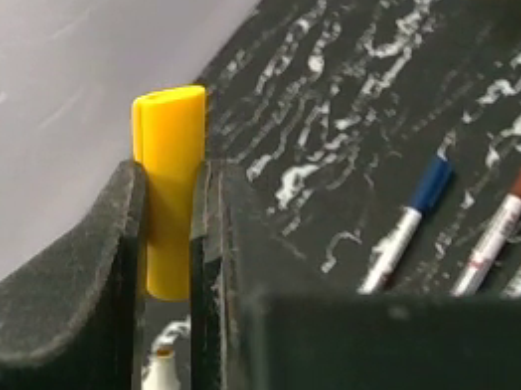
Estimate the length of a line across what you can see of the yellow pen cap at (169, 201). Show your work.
Real size ≈ 3.9 cm
Opposite edges: (169, 90), (169, 299)
Size in the image = 299 - 90 = 209 px
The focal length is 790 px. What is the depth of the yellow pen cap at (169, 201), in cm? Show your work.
Depth = focal length * real size / size in the image = 790 * 3.9 / 209 = 14.7 cm
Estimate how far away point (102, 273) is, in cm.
8.8
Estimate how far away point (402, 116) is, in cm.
58.0
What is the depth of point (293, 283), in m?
0.085
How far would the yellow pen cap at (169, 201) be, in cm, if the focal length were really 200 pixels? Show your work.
Depth = focal length * real size / size in the image = 200 * 3.9 / 209 = 3.7 cm
